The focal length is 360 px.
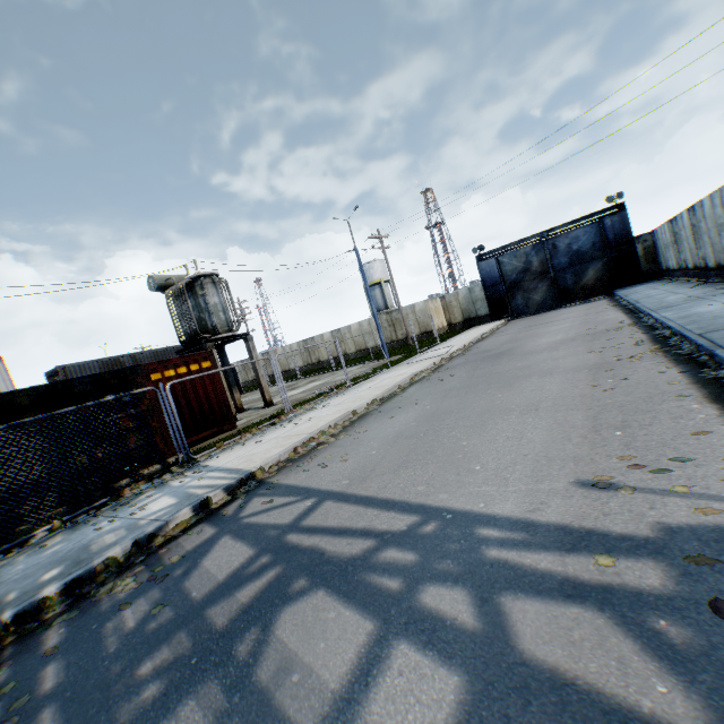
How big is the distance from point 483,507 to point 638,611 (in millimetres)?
1660

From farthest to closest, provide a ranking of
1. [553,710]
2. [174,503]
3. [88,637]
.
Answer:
[174,503] > [88,637] > [553,710]

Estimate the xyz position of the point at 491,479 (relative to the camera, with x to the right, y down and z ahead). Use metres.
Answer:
(1.56, 1.41, 4.36)

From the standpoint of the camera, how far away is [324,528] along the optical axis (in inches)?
171

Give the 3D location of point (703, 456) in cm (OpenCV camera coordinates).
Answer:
(336, 93, 357)

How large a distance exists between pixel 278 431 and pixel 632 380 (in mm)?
8319

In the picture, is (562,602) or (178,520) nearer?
(562,602)

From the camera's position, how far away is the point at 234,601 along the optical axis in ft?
11.4

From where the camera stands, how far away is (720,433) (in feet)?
12.7

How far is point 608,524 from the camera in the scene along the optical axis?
302cm

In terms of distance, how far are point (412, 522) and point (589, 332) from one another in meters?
12.1

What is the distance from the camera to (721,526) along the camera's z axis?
2.65 metres

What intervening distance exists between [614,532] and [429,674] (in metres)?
1.85

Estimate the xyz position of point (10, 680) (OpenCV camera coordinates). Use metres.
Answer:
(-3.17, 2.88, 3.27)

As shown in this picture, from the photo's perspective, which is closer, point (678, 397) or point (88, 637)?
point (88, 637)

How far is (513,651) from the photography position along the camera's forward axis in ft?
7.16

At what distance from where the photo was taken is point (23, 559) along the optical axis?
582 centimetres

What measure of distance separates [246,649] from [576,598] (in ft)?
8.05

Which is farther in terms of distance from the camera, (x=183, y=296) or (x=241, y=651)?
(x=183, y=296)

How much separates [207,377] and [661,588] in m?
12.8

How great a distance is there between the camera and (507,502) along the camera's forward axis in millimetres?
3766

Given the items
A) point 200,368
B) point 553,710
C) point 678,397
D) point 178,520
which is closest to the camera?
point 553,710

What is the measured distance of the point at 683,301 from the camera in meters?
12.2
